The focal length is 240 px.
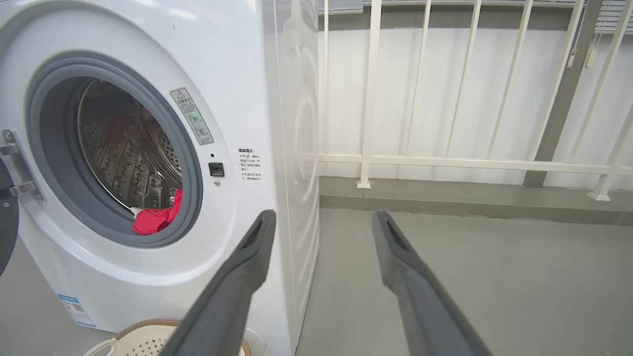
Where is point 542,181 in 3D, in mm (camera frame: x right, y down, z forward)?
(1165, 25, 1198)

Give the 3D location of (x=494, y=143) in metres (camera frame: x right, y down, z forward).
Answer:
(0.828, -0.153, 1.099)

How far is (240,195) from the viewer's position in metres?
0.365

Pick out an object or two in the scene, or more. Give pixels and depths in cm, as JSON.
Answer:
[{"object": "white railing", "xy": [444, 161], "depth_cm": 113.1}]

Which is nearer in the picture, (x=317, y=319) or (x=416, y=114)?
(x=317, y=319)

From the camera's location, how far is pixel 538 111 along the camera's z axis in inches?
42.04

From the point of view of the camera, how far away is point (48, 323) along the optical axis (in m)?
0.639

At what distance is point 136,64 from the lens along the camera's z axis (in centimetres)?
33.0

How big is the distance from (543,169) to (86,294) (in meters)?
1.733

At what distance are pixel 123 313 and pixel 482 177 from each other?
152.9 cm

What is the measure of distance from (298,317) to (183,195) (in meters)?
0.368

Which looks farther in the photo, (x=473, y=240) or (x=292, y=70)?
(x=473, y=240)

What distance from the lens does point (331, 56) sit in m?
1.073

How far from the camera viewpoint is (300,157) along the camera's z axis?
0.493 m

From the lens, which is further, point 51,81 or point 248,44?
point 51,81

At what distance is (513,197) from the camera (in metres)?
1.095

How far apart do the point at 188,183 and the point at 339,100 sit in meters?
0.892

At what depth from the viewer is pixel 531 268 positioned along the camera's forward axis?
0.760 meters
